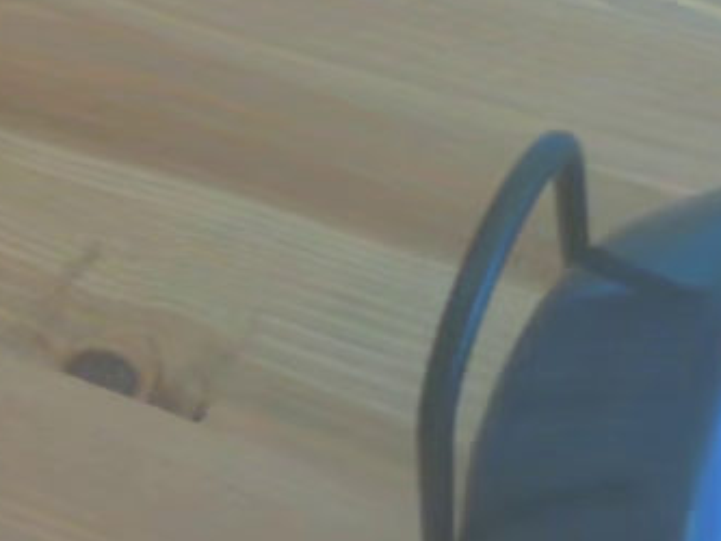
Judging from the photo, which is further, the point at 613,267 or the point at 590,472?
the point at 613,267

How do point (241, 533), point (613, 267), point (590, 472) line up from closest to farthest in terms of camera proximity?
point (590, 472) < point (613, 267) < point (241, 533)

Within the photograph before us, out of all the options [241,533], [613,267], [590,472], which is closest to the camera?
[590,472]

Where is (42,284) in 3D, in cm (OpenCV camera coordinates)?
(-7.6, 0.4, 32.3)

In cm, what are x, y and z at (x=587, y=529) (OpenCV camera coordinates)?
(2.9, 3.3, 16.8)

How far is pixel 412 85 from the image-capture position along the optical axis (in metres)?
0.337

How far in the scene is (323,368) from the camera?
30.2 cm

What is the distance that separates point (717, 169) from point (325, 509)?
0.400 feet

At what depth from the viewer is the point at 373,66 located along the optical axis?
342mm

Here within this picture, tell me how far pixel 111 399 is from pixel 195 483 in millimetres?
30

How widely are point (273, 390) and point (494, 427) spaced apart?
118 millimetres

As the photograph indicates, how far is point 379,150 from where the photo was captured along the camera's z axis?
1.080 ft

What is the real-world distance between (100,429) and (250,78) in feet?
0.330

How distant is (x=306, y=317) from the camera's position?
1.014 ft

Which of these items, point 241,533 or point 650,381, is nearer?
point 650,381

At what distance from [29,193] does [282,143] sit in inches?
2.53

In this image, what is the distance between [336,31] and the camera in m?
0.349

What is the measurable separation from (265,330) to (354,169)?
0.156 ft

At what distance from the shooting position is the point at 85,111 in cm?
34.7

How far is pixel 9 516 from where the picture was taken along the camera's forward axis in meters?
0.294

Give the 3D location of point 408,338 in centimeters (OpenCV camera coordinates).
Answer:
(1.1, 1.6, 30.3)

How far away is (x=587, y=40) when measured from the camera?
0.337m

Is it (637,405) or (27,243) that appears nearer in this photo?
(637,405)
